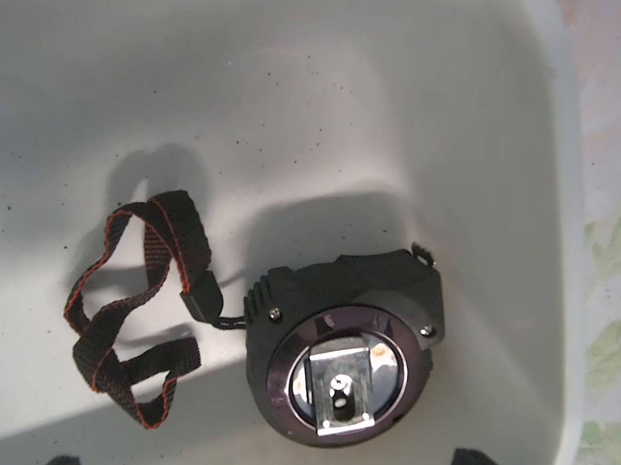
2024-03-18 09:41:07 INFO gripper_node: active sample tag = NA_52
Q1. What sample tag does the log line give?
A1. The log line gives the sample tag NA_52.

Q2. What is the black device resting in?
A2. It is resting in a white container with raised sides and small dark specks on its bottom.

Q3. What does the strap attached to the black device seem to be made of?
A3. The strap seems to be made of woven fabric.

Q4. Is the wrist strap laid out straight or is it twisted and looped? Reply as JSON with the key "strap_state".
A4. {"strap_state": "twisted and looped"}

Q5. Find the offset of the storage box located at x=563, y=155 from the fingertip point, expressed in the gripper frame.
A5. right: 5.9 centimetres, up: 6.7 centimetres, forward: 1.3 centimetres

